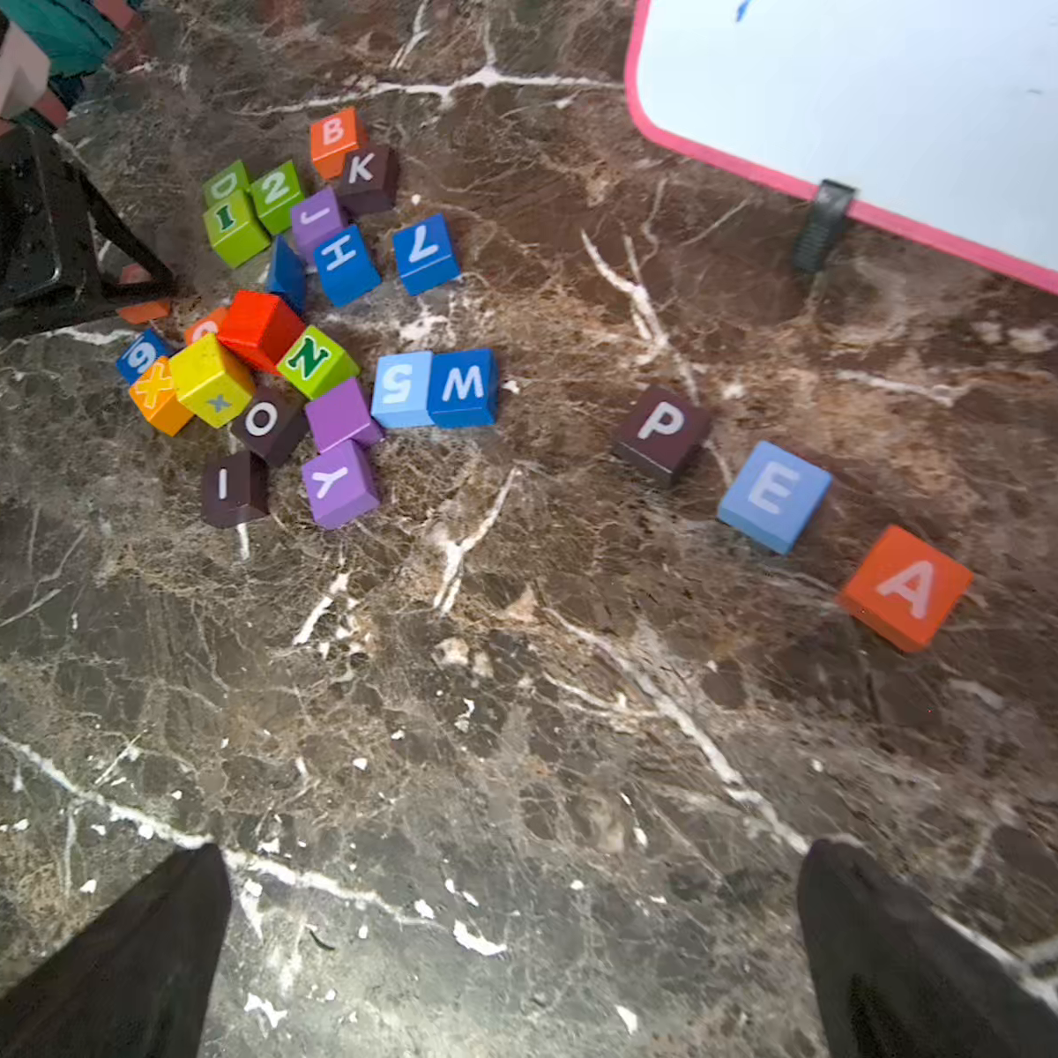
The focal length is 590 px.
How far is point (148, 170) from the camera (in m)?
0.422
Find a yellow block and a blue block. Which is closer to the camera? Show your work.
Yellow block: at (213, 380), depth ≈ 30.6 cm
Blue block: at (771, 501), depth ≈ 22.6 cm
Depths: 22.6 < 30.6
Answer: blue block
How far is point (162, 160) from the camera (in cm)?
42.1
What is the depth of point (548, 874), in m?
0.225
